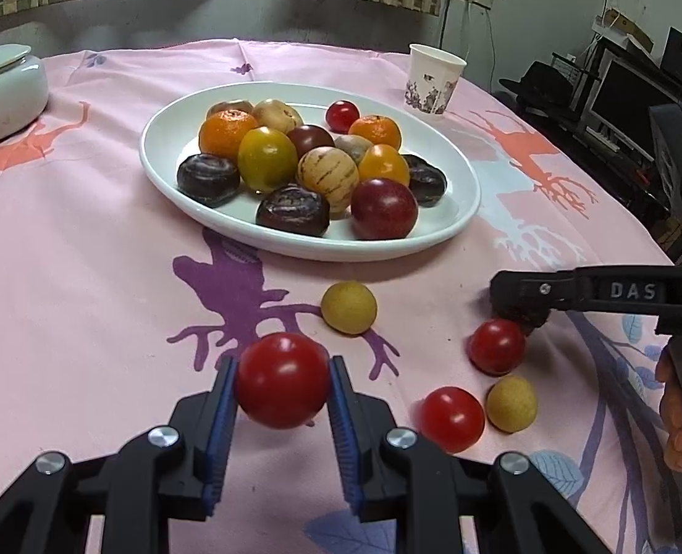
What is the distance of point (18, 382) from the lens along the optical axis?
0.121 metres

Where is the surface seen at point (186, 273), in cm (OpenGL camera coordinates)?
(-8.1, 0.2, -19.0)

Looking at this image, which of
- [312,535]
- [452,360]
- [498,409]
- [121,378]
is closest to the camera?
[312,535]

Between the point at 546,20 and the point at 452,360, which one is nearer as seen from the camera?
the point at 452,360

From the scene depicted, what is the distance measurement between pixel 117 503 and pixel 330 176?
19.7cm

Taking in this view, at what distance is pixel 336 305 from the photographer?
17.9 cm

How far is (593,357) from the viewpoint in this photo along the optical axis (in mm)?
220

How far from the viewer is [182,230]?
0.683 ft

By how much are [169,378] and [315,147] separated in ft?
0.573

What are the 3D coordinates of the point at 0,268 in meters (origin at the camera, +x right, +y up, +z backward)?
(-0.196, 0.004, -0.155)

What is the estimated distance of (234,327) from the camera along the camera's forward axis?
178 millimetres

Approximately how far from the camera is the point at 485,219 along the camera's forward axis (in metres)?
0.301

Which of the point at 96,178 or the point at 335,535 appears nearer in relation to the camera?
the point at 335,535

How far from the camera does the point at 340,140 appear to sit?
0.889ft

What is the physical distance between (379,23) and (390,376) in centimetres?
113.4

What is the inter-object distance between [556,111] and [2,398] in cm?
145.5

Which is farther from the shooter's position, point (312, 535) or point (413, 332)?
point (413, 332)

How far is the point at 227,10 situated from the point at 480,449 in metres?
1.067

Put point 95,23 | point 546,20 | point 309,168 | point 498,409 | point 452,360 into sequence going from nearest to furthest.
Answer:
point 498,409 < point 452,360 < point 309,168 < point 95,23 < point 546,20

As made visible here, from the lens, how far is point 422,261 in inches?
9.53

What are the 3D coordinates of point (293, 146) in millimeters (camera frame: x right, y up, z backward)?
(-29, 84, -232)

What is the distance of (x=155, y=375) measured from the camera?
0.149m

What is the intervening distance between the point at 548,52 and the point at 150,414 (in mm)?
1720
